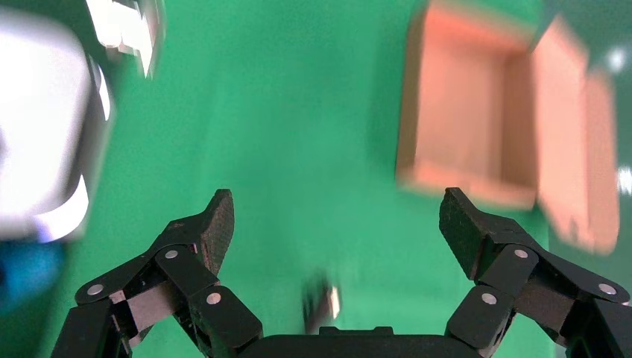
Input: Tell me how far into the scene point (x=104, y=271) sits, measured from the camera. Reply in plain English.
Output: The estimated depth of point (x=104, y=271) from the camera is 29.1 cm.
Input: Is point (x=294, y=40) in front of point (x=73, y=274), as seen from the camera? True or false?
Output: False
Input: Measure point (x=294, y=40) to point (x=104, y=271), straight line. Reply in plain English.
Output: Point (x=294, y=40) and point (x=104, y=271) are 30.1 cm apart.
